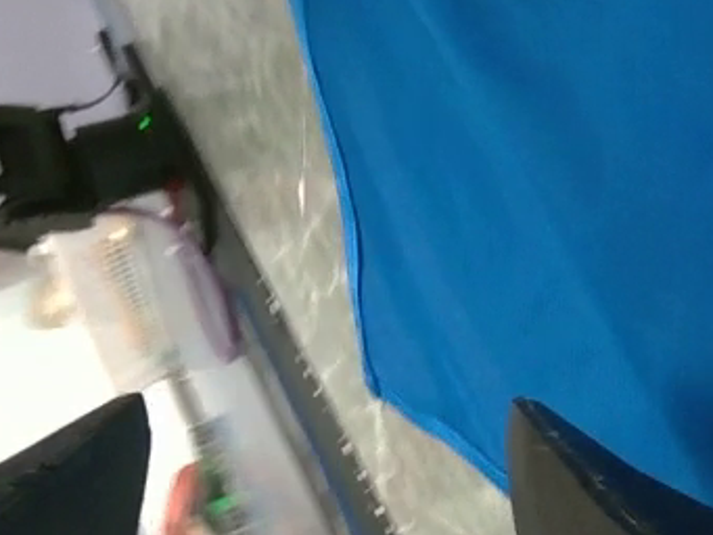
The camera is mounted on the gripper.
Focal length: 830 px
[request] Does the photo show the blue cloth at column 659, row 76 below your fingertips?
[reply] No.
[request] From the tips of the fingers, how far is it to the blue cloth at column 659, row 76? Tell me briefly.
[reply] I estimate 85 millimeters.
